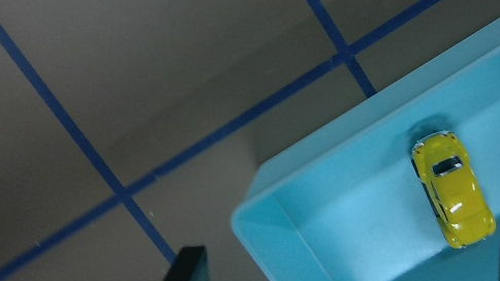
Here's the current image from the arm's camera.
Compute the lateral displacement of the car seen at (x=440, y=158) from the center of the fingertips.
right 9.4 centimeters
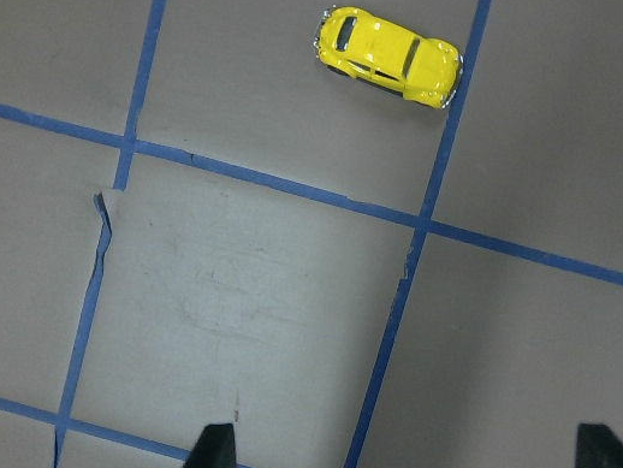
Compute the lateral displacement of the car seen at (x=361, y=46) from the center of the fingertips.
left 1.0 centimeters
